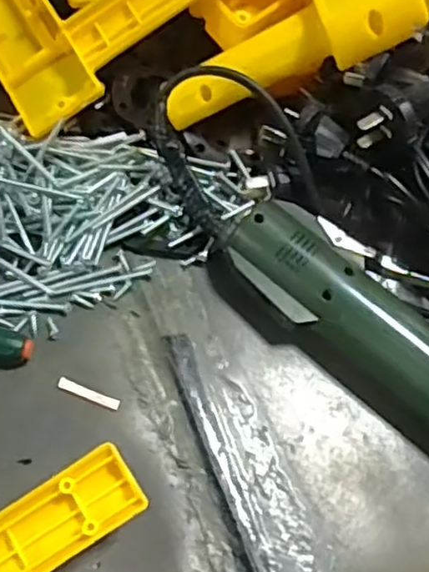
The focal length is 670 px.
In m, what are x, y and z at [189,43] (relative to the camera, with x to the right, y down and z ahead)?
(-0.017, -0.154, 0.434)

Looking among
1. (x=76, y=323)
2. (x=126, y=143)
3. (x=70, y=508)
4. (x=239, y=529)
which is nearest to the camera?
(x=70, y=508)

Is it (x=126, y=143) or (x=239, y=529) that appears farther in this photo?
(x=126, y=143)

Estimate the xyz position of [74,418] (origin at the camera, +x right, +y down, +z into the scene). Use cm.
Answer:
(-7.3, 6.9, 33.9)

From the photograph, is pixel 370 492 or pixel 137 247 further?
pixel 137 247

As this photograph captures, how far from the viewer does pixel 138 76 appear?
41.4 cm

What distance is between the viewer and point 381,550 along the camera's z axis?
33.1 cm

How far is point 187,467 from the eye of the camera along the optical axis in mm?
334

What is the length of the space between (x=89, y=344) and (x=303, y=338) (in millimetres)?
116

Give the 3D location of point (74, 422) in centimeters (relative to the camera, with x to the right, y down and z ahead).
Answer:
(-7.3, 7.1, 33.8)

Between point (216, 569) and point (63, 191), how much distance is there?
0.218 meters

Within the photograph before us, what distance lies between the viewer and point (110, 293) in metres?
0.371

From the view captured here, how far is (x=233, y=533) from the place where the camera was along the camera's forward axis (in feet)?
1.067

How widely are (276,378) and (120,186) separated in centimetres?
13.9

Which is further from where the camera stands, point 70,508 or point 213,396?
point 213,396

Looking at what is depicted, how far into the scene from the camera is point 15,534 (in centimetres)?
28.6

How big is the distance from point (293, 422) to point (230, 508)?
2.21 inches

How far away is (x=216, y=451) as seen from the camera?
13.36 inches

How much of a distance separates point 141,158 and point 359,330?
0.161 metres

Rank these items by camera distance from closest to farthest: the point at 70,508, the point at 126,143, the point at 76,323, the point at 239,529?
the point at 70,508 → the point at 239,529 → the point at 76,323 → the point at 126,143

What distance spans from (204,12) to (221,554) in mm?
305

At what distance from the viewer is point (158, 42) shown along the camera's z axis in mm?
418

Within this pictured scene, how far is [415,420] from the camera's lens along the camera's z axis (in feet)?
1.175
